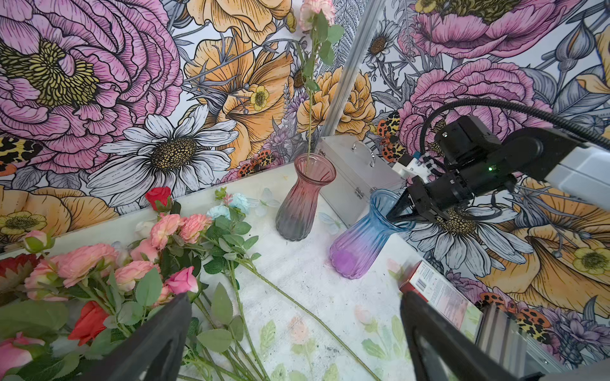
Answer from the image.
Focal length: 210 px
The red-to-grey vase at pixel 300,204 has a depth from the camera of five hundred eighteen millimetres.
In the depth comparison of the surface at 57,333 and the silver case at pixel 356,171, the closer one is the surface at 57,333.
The surface at 197,250 is at a depth of four hundred sixty-four millimetres.
From the viewpoint, the surface at 347,258 is farther than the surface at 181,21 by approximately one hundred thirty-nine millimetres.
Of the two, the surface at 470,167 and the surface at 190,86, the farther is the surface at 190,86.
The depth of the surface at 352,357 is four hundred thirty-two millimetres.
The real-world distance between the red-to-grey vase at pixel 300,204 and the silver case at pixel 356,171 is approximately two hundred twelve millimetres.
